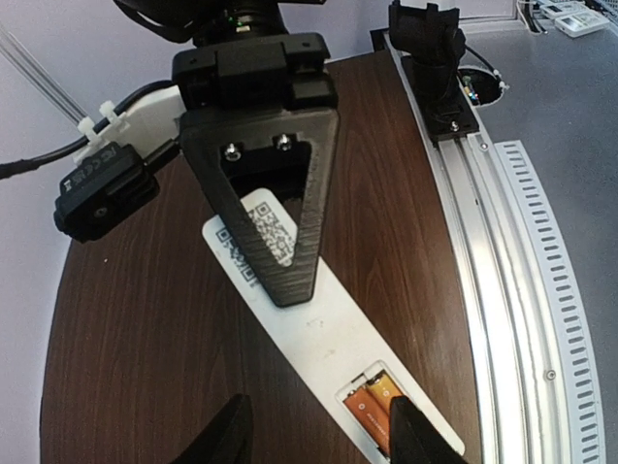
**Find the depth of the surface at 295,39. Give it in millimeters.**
Approximately 116 mm.

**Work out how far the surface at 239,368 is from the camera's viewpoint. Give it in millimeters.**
Around 337 mm.

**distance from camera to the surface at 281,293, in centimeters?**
12.1 cm, roughly.

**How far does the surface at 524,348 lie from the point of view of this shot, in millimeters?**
The surface at 524,348 sits about 249 mm away.

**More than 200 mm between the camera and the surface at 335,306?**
no

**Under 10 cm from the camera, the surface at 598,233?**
no

